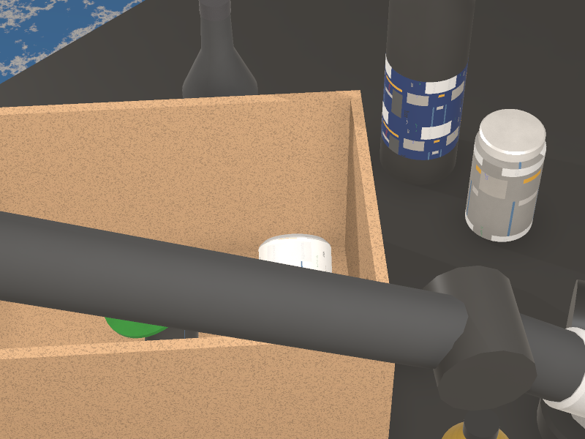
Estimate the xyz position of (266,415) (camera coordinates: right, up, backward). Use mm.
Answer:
(-23, -170, -1149)

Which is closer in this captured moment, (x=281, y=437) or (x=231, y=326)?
(x=231, y=326)

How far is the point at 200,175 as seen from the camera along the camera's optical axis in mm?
1338

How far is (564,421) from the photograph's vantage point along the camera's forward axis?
4.076ft

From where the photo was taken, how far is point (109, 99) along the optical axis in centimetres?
159.9

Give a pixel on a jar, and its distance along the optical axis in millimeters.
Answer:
[505,175], 1358 millimeters

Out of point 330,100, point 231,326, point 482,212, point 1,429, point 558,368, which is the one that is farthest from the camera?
point 482,212

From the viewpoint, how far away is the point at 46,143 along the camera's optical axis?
1291 millimetres

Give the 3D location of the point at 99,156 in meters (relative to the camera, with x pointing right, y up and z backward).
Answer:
(-0.190, 0.063, -1.308)

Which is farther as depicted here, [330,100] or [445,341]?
[330,100]

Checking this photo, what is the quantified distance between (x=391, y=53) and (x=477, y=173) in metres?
0.154

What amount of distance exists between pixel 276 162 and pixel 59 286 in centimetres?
65.6

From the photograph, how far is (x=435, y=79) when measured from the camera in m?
1.382

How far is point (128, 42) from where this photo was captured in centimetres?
166.9

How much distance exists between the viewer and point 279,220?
139.5 cm

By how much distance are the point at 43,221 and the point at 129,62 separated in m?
0.966

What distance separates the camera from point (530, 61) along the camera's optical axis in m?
1.641

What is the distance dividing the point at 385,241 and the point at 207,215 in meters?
0.202
